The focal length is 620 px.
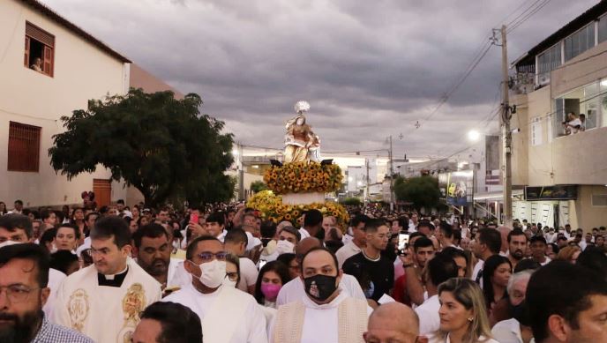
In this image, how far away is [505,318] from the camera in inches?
187

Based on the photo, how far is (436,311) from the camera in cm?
454

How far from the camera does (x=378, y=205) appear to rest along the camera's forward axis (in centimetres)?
6344

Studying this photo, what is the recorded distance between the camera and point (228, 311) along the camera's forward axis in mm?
4086

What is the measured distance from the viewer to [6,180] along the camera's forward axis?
2253 centimetres

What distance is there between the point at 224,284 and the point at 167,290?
2.53ft

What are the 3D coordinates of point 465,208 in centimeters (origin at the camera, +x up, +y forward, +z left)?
(-291, 4878, -1272)

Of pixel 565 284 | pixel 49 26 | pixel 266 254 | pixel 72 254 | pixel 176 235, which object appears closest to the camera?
pixel 565 284

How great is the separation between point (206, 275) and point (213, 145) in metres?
22.3

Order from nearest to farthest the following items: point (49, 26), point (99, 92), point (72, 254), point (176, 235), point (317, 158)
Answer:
point (72, 254)
point (176, 235)
point (317, 158)
point (49, 26)
point (99, 92)

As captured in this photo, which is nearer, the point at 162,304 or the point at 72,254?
the point at 162,304

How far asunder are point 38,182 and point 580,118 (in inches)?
892

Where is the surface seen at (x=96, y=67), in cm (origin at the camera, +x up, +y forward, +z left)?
(509, 3036, 1012)

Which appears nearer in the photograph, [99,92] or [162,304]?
[162,304]

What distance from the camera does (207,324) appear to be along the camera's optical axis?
4.01 m

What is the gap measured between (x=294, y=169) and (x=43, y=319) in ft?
39.6

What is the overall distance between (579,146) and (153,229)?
2450 centimetres

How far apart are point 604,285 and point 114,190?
3274 cm

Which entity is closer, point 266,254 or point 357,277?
point 357,277

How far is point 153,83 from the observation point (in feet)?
132

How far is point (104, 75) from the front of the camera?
103 feet

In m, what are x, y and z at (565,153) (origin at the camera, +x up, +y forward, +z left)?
(0.80, 28.05, -11.86)

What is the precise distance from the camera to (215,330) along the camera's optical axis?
13.1 ft
